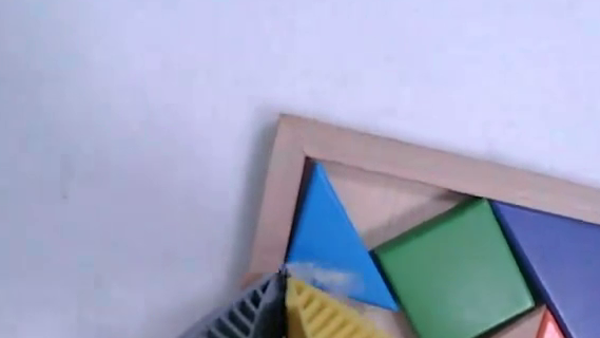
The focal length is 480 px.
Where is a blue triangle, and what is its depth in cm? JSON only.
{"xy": [326, 241], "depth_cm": 13.2}
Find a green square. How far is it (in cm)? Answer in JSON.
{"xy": [452, 273], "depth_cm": 13.4}
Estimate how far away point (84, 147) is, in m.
0.133
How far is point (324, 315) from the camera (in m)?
0.109
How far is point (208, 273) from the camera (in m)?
0.139
